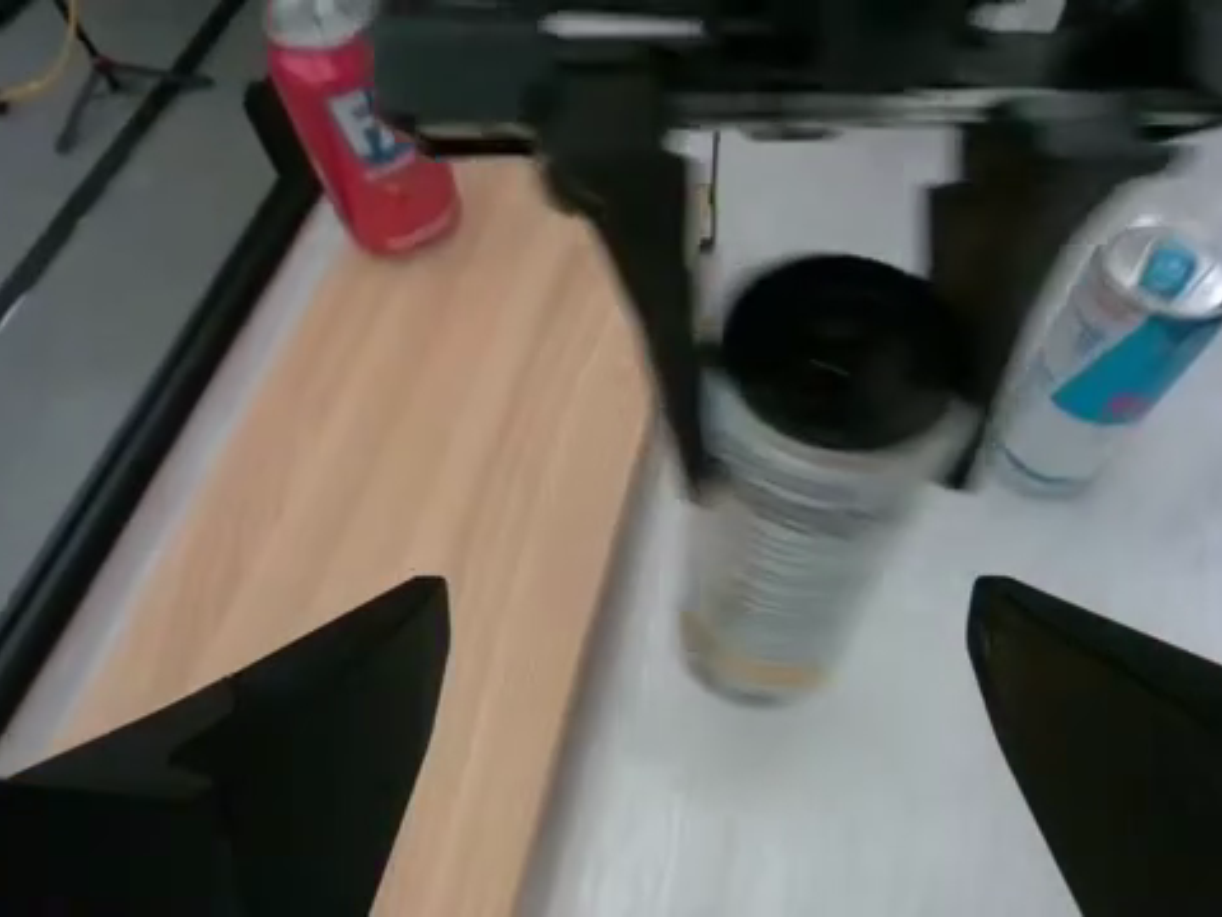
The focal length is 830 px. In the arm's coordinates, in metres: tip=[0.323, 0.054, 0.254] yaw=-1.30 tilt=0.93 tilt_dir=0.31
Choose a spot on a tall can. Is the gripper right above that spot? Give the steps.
Tall can: at (810, 472)
Where the gripper would land: (687, 874)
Error right in the picture ~ 0.025 m
Error up in the picture ~ 0.044 m
Picture right, in the arm's axes = (cos(yaw), sin(yaw)) = (cos(-1.30), sin(-1.30)) = (0.267, -0.964)
Picture up, in the arm's axes = (-sin(yaw), cos(yaw)) = (0.964, 0.267)
Move = error right * picture right + error up * picture up = 0.025 * (0.267, -0.964) + 0.044 * (0.964, 0.267) = (0.049, -0.012) m
Target = tip + move = (0.323, 0.054) + (0.049, -0.012) = (0.372, 0.042) m
Distance to move = sqrt(0.049**2 + (-0.012)**2) = 0.050 m
Lined up (within 0.02 m)? 0.050 >= 0.02, so no
